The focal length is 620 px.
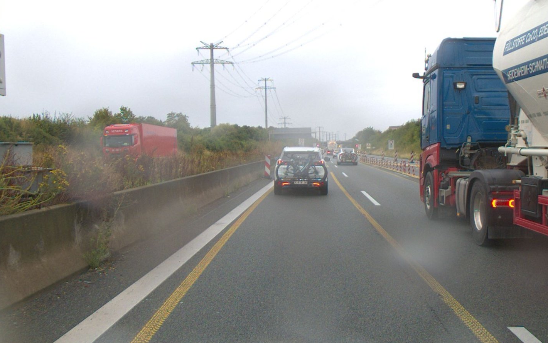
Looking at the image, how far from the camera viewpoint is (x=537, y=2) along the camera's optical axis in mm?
8199

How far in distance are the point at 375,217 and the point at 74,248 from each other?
7.87 meters

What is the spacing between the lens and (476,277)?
7.48 m

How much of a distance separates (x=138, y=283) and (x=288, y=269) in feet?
6.28

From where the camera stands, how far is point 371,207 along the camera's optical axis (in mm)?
16748

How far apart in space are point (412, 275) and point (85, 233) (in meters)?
4.20

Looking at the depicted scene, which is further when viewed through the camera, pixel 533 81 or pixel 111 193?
pixel 111 193

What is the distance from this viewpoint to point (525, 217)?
8.80 metres

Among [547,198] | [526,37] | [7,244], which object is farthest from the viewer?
[526,37]

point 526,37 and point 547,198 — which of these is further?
point 526,37

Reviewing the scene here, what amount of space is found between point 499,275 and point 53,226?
5330mm

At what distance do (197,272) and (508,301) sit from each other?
3707 millimetres

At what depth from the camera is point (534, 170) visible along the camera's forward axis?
10.0 meters

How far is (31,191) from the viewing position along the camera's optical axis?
705 cm

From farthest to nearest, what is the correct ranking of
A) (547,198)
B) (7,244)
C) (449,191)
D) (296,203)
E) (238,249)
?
1. (296,203)
2. (449,191)
3. (238,249)
4. (547,198)
5. (7,244)

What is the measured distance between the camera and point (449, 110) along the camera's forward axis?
12442mm

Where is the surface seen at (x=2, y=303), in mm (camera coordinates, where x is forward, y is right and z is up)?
(5824, -2441, -1124)

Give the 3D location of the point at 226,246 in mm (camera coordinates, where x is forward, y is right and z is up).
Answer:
(9935, -746, -1121)

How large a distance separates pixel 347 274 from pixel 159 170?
22.5ft

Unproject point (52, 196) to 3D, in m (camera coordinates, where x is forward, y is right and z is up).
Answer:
(7.91, -2.73, -0.29)

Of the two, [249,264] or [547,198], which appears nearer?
[547,198]

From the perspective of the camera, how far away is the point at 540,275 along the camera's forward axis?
7.57m

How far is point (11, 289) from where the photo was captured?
6112mm
